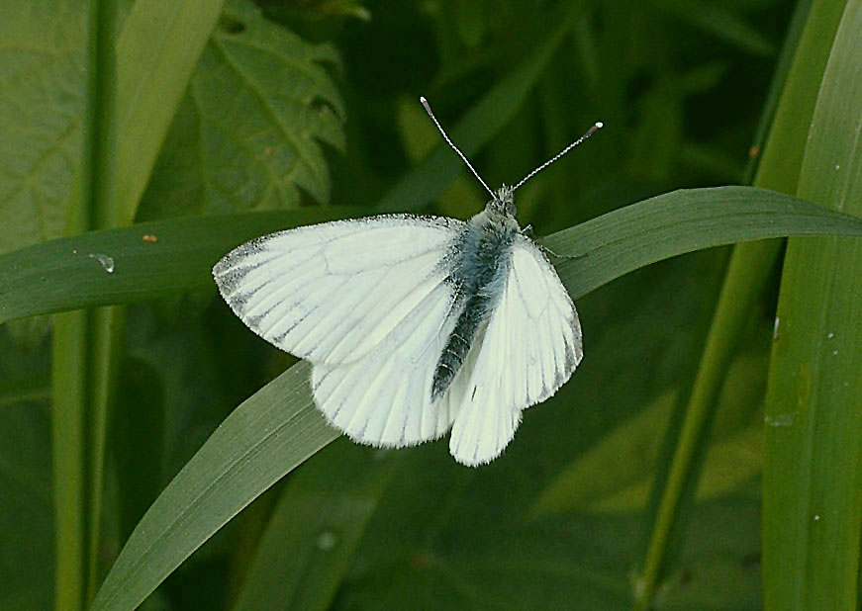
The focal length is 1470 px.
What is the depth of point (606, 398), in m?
0.174
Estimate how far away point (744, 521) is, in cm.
16.4
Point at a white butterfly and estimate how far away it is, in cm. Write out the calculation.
Pixel: (415, 320)
Edges: (216, 282), (581, 353)
Span in pixels = √((581 − 216)² + (353 − 282)²) = 372 px
Real span ≈ 3.2 cm
Depth = focal length × real span / span in pixels = 1470 × 3.2 / 372 = 12.6 cm
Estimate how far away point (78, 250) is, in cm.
12.4
